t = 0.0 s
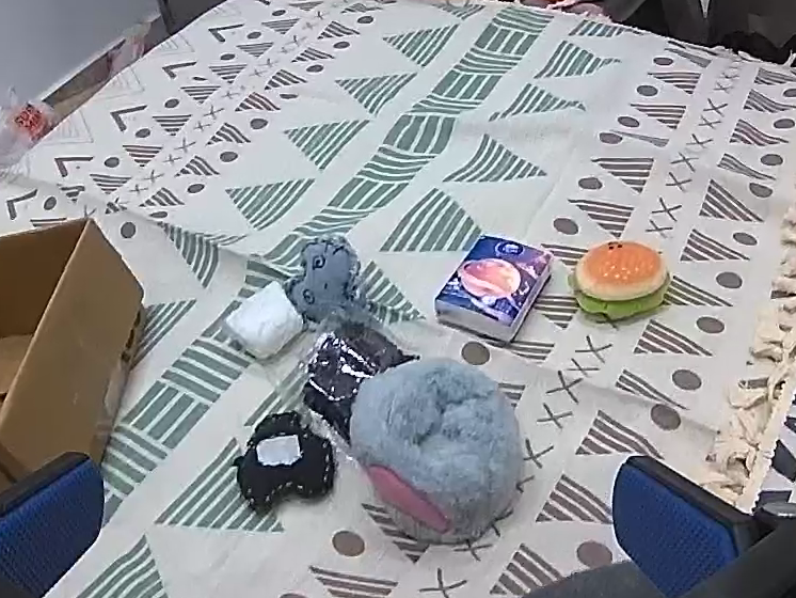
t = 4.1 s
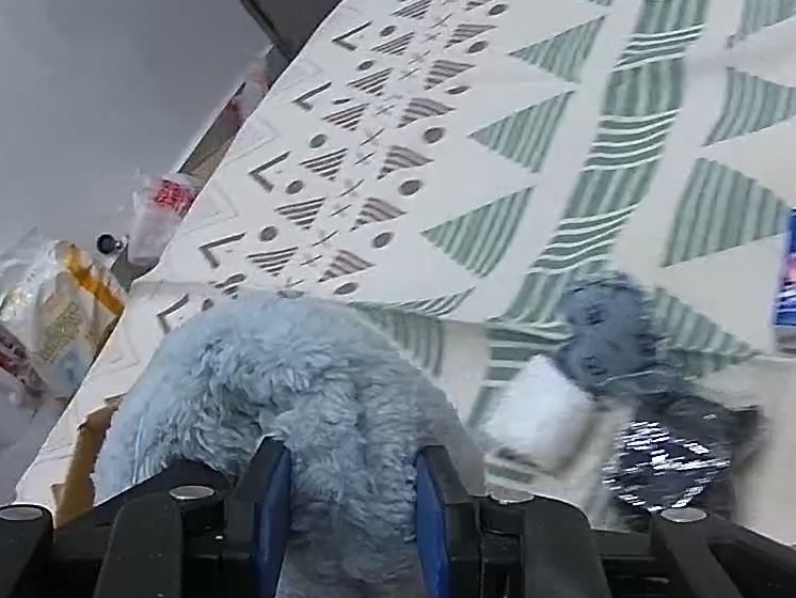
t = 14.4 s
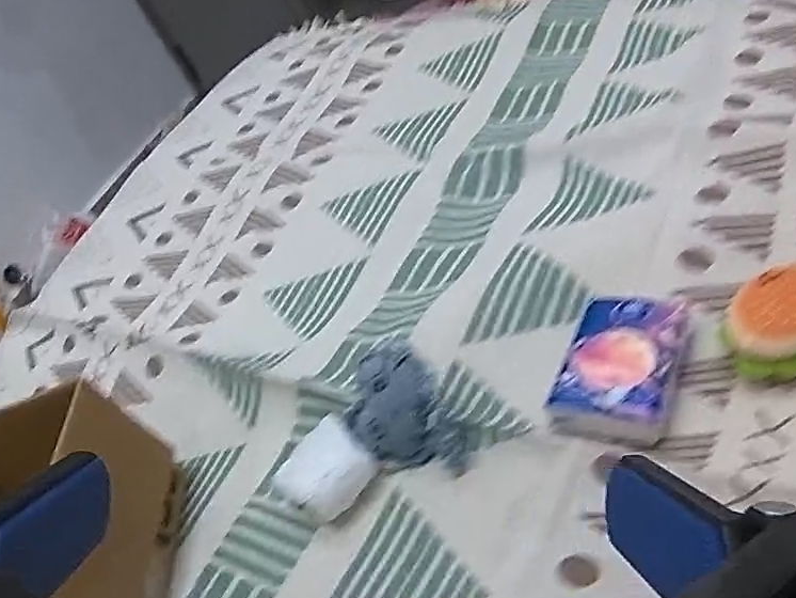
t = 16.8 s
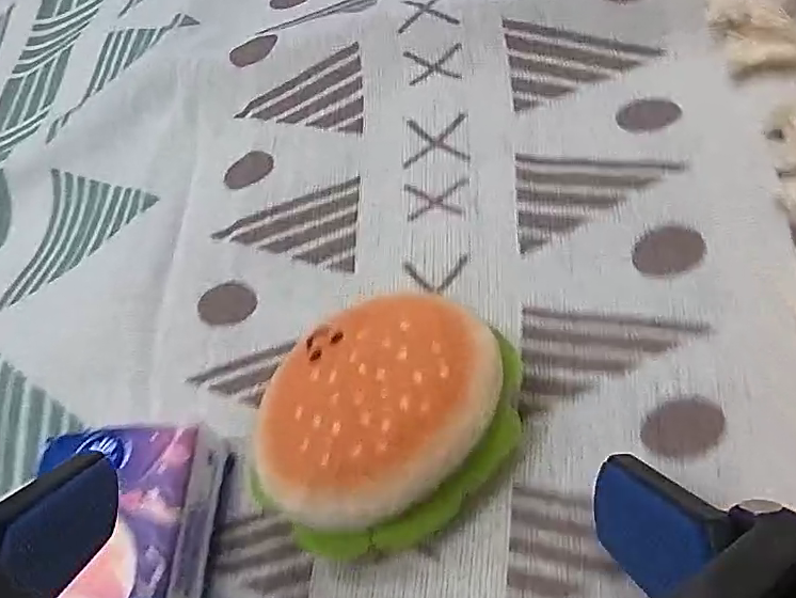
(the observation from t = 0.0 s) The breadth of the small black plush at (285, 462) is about 5 cm.
